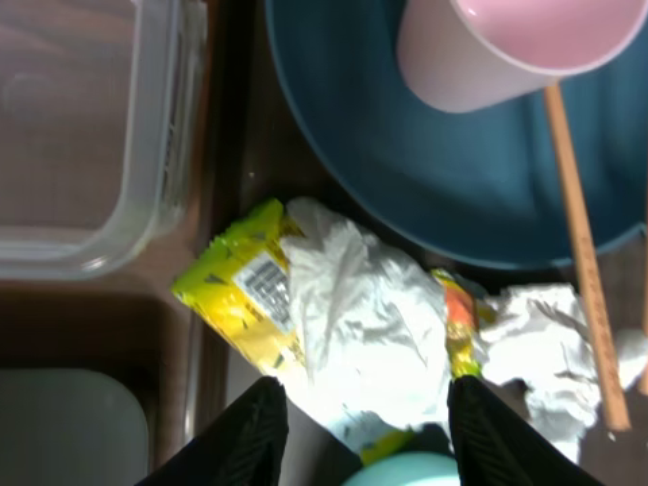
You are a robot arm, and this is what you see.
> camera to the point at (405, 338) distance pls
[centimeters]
Approx. 17 centimeters.
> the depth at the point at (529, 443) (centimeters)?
Approx. 6 centimeters.
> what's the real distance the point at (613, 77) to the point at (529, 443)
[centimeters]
Approx. 22 centimeters.
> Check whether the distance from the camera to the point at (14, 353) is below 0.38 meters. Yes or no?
Yes.
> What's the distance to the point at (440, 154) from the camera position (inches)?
Approx. 8 inches.
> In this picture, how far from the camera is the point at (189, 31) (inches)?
Approx. 6 inches.
